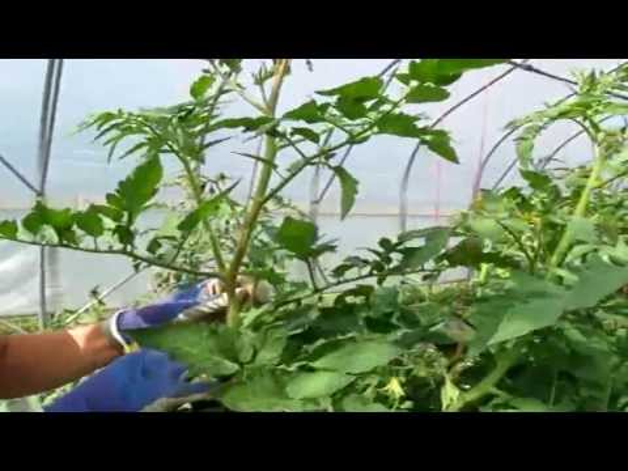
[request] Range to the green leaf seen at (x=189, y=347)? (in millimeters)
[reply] Approximately 1249 millimeters
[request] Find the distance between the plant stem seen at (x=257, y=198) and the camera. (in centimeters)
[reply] Approximately 142.4 centimeters
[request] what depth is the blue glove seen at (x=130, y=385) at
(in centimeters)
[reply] Approximately 169.2 centimeters
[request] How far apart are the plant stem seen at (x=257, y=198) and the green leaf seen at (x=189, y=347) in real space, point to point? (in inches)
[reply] Approximately 9.1 inches
